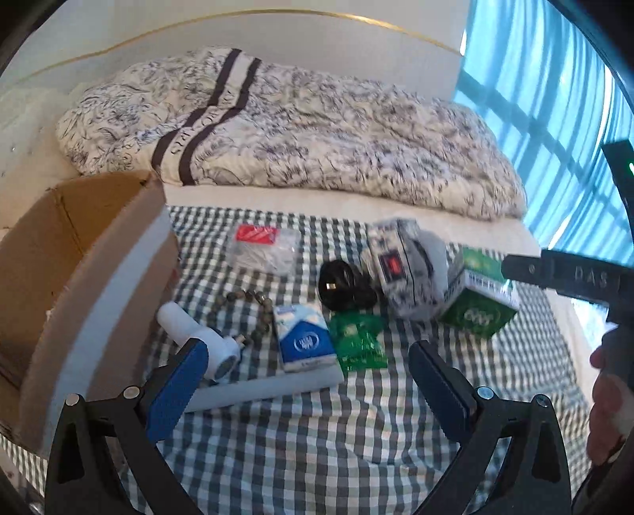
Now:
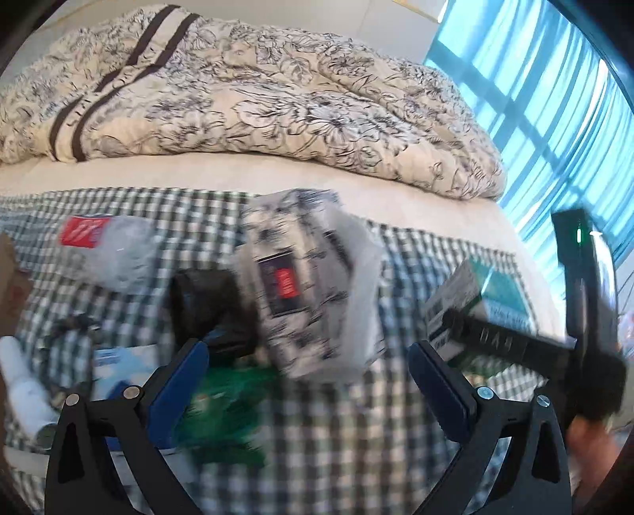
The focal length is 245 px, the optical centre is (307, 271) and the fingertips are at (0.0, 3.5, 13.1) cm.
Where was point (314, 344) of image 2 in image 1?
[409, 298]
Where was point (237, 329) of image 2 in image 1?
[369, 290]
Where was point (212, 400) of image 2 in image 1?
[358, 327]
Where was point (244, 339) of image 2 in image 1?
[371, 297]
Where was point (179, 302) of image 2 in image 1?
[334, 277]
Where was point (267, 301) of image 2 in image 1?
[385, 275]
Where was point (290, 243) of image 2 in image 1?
[395, 246]
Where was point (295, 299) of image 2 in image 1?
[400, 274]
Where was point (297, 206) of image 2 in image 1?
[396, 227]
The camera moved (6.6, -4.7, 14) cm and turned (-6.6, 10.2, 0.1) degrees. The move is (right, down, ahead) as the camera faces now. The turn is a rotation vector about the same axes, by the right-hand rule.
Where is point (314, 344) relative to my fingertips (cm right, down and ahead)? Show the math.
Match in image 1: (409, 298)
Lens distortion: small
Corrected for the turn = (409, 298) rotated by (6.6, -10.2, -0.1) degrees = (360, 269)
Disparity in y = 269 - 344 = -75 px
Pixels from centre = 269 - 271 = -2 px
Depth = (focal length × move down - pixels from centre × move ahead) / disparity = (245 × (-4.7) - (-2) × 14) / (-75) = (-1151.5 - (-28)) / (-75) = -1123.5 / (-75) = 15.0 cm
Right of the camera ≈ 0.4 cm
Down from the camera ≈ 4.6 cm
From the fingertips = (right, down, depth) - fingertips = (0.4, 4.6, 15.0) - (0.0, 3.5, 13.1) = (0.4, 1.1, 1.9) cm
If I closed now, would that point be between the fingertips? maybe
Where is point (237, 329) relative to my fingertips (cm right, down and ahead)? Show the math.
Match in image 1: (369, 290)
Lens distortion: too large to triangulate
Depth by eye ≈ 15.1 cm
Right of the camera ≈ -4.6 cm
Down from the camera ≈ 3.7 cm
From the fingertips = (right, down, depth) - fingertips = (-4.6, 3.7, 15.1) - (0.0, 3.5, 13.1) = (-4.6, 0.2, 2.0) cm
If I closed now, would that point be between the fingertips? no
